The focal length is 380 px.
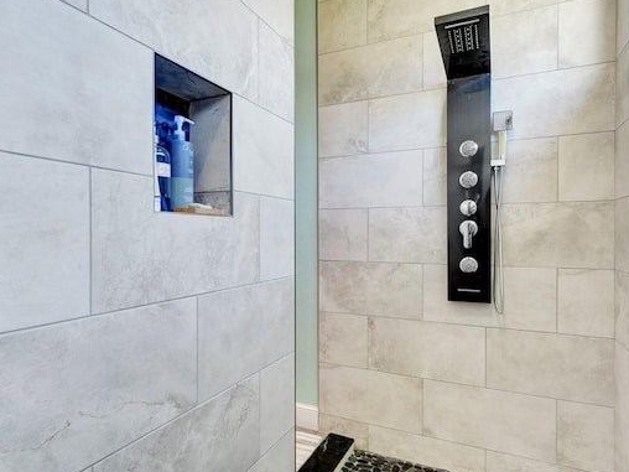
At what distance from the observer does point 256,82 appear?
105 centimetres

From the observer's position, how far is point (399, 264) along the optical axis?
6.13 feet

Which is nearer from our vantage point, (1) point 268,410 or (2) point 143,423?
(2) point 143,423

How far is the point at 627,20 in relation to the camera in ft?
4.54

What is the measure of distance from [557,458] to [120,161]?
1.97m

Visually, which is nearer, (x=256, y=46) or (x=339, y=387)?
(x=256, y=46)

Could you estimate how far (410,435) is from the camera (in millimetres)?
1847

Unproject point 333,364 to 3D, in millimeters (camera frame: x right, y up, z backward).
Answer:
(103, -691, -2031)

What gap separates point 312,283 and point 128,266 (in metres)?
1.41

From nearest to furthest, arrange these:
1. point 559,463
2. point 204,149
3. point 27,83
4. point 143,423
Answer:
point 27,83
point 143,423
point 204,149
point 559,463

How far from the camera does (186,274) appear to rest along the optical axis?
32.7 inches

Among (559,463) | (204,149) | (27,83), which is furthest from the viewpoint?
(559,463)

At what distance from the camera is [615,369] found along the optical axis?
1.49m

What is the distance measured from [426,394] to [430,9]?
1.84 meters

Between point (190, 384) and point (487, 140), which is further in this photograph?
point (487, 140)

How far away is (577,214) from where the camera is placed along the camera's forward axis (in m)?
1.56

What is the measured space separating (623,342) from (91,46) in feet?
6.10

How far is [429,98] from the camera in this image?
5.91 feet

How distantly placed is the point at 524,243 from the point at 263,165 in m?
1.22

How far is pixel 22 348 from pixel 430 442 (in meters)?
1.80

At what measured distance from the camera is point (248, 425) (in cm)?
102

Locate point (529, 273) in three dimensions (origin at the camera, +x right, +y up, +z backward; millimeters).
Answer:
(931, -161, -1636)

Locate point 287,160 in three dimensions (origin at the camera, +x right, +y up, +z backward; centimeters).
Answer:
(-8, 24, -121)
